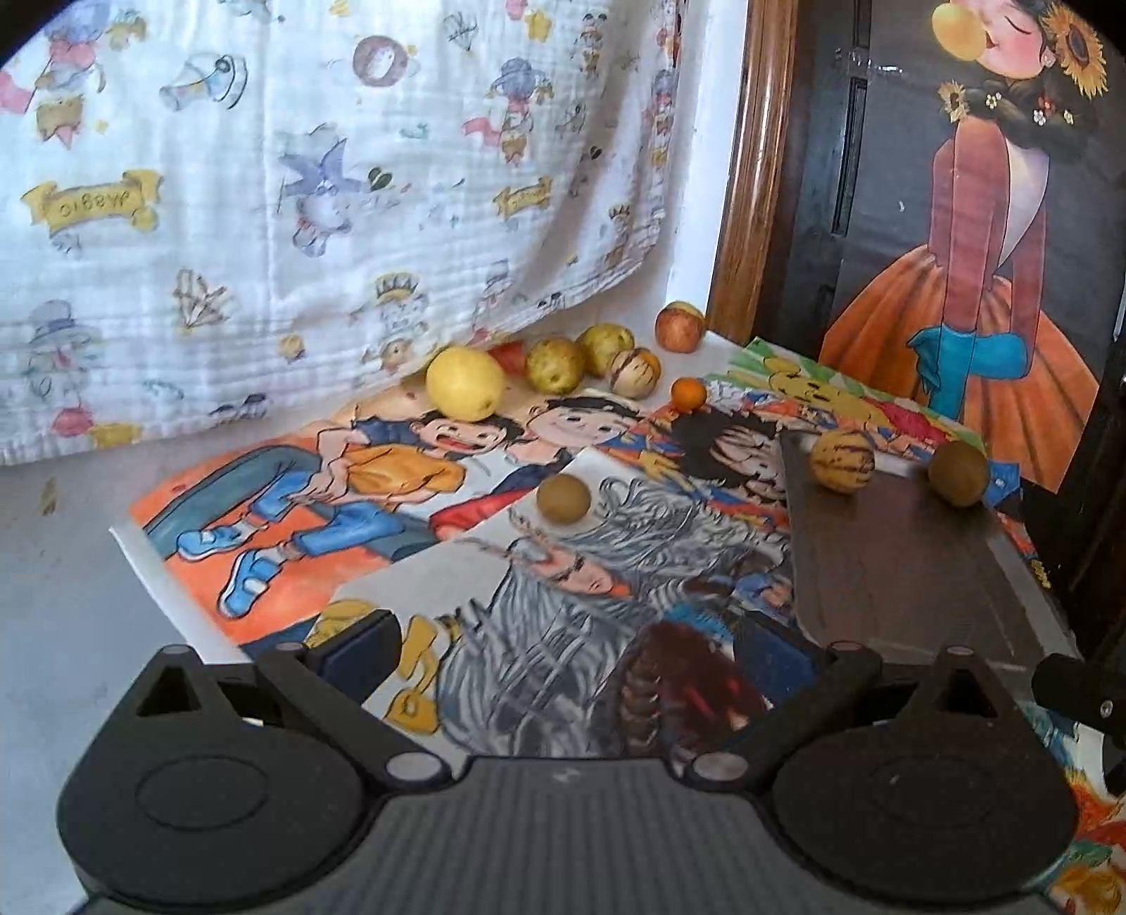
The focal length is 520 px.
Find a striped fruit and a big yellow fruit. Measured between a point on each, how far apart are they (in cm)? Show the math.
Striped fruit: pixel (842, 459), depth ≈ 33.4 cm
Big yellow fruit: pixel (463, 379), depth ≈ 35.6 cm
Gap in the image plane ≈ 27.5 cm
Depth gap = 35.6 - 33.4 = 2.2 cm
Total distance = sqrt(gap in the image plane^2 + depth gap^2) = sqrt(27.5^2 + 2.2^2) = 27.6 cm
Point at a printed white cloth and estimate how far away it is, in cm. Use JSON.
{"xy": [255, 207], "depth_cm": 19.8}
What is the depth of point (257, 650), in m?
0.163
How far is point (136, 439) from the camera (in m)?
0.196
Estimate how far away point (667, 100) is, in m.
0.485
